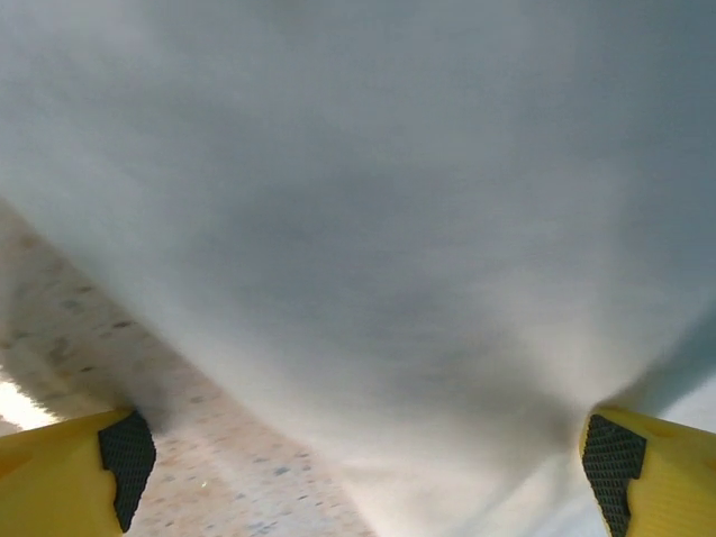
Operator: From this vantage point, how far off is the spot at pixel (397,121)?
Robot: 7.0 centimetres
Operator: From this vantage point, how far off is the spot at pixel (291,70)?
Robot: 6.2 centimetres
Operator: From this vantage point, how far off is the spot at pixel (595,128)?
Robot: 7.4 centimetres
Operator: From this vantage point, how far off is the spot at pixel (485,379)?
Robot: 10.5 centimetres
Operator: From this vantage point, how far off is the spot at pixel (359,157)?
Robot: 7.2 centimetres
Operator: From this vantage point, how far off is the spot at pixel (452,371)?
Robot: 10.2 centimetres
